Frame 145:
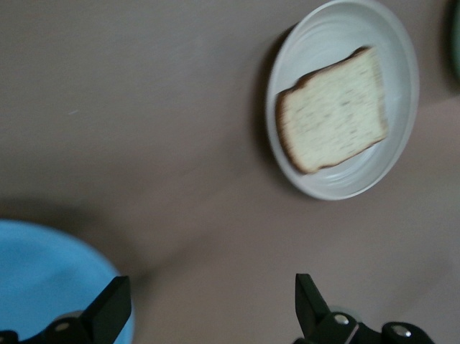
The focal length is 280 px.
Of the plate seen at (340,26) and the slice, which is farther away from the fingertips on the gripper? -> plate
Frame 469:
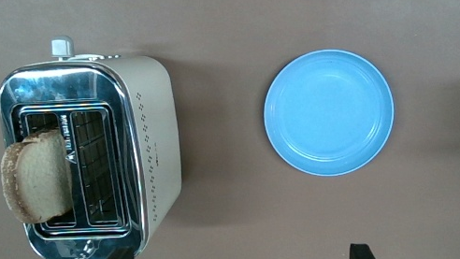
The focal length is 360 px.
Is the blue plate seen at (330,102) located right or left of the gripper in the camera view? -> right
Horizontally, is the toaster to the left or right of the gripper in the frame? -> left
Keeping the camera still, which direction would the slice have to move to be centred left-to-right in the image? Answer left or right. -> right
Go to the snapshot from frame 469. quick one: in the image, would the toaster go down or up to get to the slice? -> down
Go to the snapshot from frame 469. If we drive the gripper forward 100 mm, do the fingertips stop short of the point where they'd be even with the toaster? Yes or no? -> Yes.
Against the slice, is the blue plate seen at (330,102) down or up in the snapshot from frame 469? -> up
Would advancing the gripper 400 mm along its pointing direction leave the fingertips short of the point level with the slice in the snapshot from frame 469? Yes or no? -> No.
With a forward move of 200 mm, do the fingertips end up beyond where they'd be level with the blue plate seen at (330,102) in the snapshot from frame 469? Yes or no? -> No.
